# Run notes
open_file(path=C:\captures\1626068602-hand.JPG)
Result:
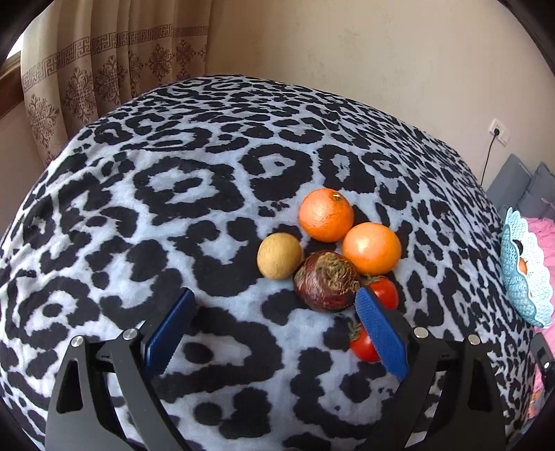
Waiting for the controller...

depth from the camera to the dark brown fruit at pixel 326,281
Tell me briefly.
It's about 11.3 cm away.
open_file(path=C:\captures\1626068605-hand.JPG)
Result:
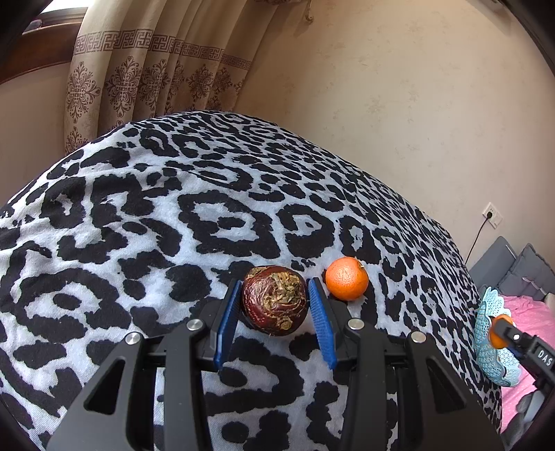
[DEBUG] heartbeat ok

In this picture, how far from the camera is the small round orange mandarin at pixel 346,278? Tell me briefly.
Approximately 16.6 cm.
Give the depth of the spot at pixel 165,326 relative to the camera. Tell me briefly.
The depth is 10.8 cm.
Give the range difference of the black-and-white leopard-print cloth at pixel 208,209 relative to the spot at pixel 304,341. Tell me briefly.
5.3 cm.
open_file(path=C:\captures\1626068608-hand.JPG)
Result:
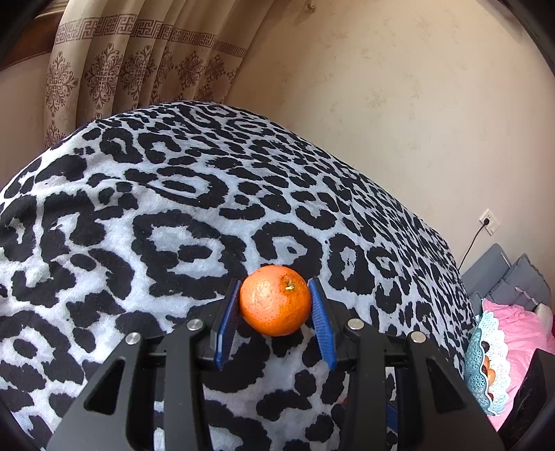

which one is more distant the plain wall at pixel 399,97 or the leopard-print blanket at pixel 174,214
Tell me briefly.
The farther one is the plain wall.
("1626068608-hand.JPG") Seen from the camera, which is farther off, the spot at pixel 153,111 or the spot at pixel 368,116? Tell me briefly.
The spot at pixel 368,116 is further away.
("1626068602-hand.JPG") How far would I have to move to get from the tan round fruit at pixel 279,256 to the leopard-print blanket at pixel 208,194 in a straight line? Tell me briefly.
Just about 8.2 cm.
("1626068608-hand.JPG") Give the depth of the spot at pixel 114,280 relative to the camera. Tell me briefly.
The spot at pixel 114,280 sits about 10.8 cm away.
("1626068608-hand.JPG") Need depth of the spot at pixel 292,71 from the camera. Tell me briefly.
76.5 cm, roughly.
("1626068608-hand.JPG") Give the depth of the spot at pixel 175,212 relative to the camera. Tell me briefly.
The depth is 15.4 cm.
